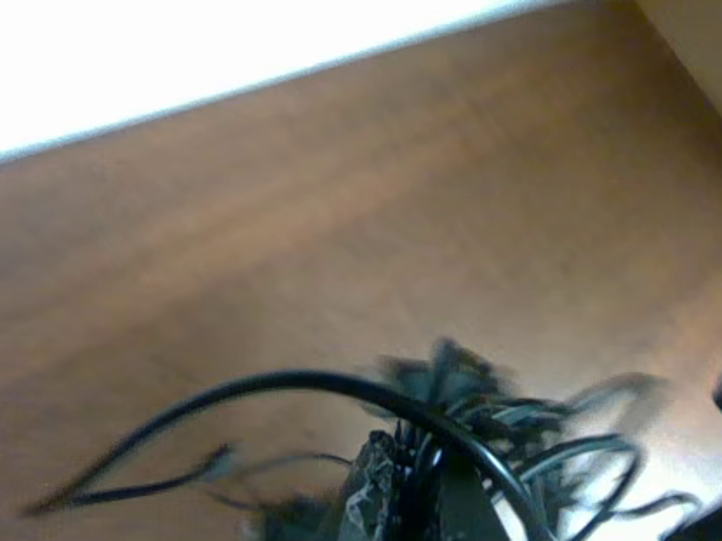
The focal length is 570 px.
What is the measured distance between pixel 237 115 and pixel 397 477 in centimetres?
46.9

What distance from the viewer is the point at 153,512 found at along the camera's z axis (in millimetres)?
373

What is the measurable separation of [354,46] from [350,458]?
15.44 inches

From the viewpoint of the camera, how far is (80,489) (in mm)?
366

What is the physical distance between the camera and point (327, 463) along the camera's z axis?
1.376 feet

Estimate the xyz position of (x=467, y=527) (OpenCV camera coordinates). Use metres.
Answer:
(0.012, 0.029, 0.064)

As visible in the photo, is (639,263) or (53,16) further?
(639,263)

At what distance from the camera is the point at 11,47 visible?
354 mm

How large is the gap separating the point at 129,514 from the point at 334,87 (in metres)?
0.395

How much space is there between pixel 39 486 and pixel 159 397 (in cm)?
8.1

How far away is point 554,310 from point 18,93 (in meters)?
0.466

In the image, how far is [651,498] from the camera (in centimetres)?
50.3

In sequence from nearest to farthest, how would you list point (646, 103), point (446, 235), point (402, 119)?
point (446, 235) → point (402, 119) → point (646, 103)

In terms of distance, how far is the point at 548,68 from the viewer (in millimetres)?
686

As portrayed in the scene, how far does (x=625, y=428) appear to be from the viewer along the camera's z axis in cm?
52.3

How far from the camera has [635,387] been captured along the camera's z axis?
54.6 cm

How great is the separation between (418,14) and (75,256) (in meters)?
0.400

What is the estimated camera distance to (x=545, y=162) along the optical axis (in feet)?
2.032

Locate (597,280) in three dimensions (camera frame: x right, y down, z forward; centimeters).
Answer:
(25.4, 1.1, 58.2)

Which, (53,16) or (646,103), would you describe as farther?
(646,103)

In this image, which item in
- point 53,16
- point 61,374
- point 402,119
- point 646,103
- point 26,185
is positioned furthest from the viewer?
point 646,103

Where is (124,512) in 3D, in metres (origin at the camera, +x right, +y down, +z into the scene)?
(-0.146, 0.151, 0.369)

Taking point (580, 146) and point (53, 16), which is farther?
point (580, 146)
